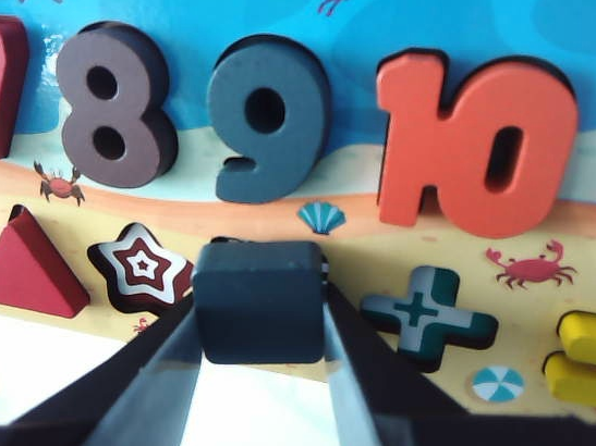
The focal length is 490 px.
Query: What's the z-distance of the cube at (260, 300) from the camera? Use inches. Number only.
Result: 4.5
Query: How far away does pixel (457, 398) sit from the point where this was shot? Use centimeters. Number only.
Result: 16.0
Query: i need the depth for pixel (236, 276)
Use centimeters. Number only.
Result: 11.1
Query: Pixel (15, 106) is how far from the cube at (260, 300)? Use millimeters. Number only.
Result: 97
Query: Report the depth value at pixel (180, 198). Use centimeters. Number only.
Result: 14.9
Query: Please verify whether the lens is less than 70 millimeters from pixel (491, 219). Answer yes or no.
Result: No
